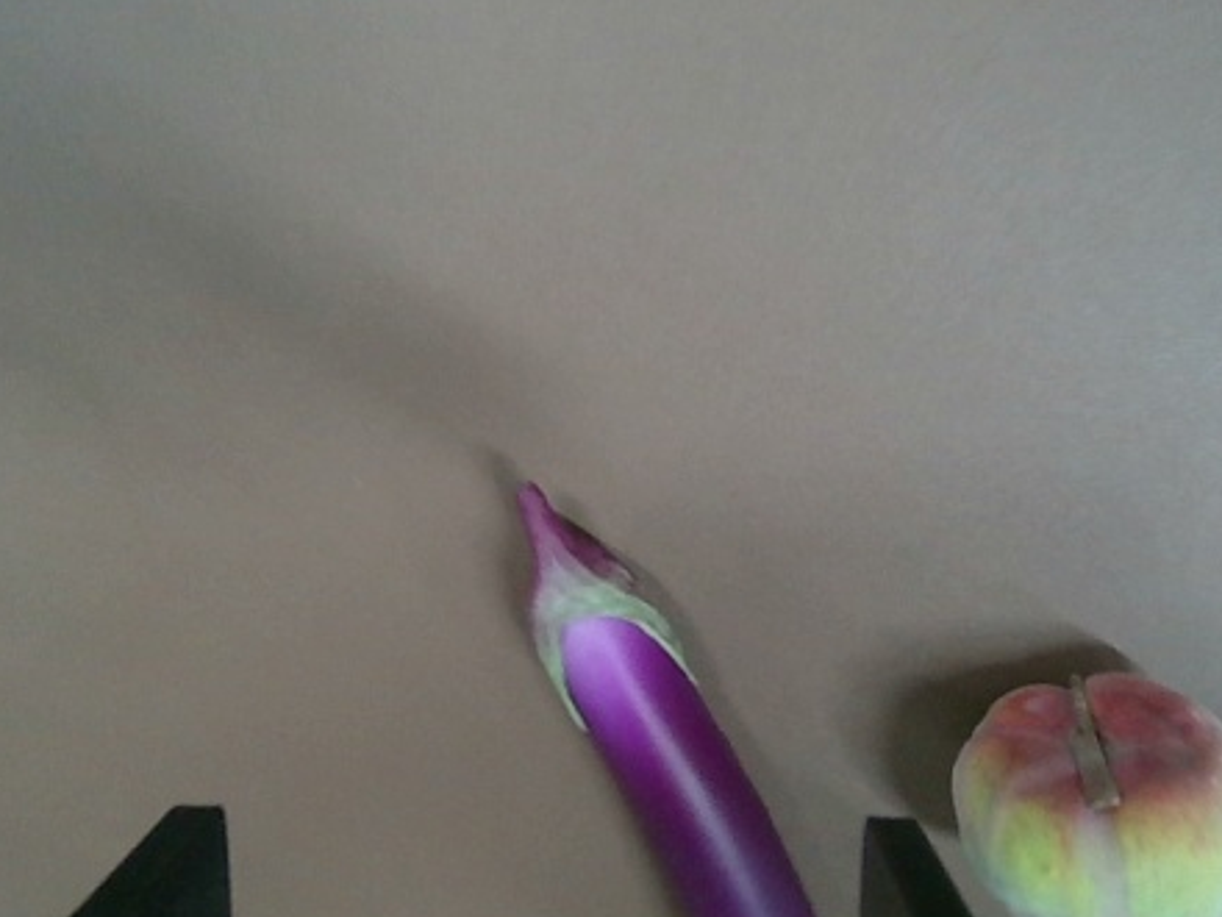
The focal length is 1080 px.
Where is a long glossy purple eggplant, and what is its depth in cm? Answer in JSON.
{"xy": [609, 651], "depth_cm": 29.8}
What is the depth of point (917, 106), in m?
0.288
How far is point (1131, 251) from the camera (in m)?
0.295
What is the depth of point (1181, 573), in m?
0.320
